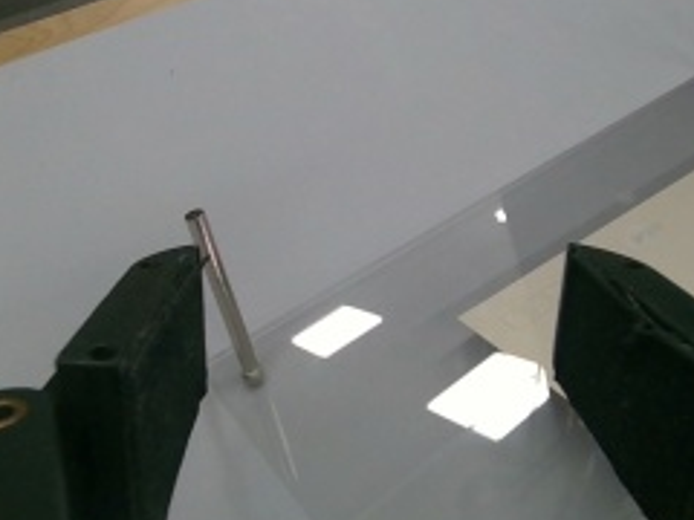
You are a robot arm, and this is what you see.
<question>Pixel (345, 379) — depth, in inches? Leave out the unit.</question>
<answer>8.8</answer>
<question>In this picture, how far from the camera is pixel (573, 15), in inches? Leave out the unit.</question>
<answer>14.6</answer>
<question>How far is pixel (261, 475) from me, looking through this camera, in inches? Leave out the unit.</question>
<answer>7.9</answer>
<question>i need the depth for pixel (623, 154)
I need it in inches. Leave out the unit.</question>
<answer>11.9</answer>
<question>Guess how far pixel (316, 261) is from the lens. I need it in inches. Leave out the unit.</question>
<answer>10.0</answer>
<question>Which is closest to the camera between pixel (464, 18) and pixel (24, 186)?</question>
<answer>pixel (24, 186)</answer>
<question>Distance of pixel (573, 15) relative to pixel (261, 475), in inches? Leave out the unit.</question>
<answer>12.5</answer>
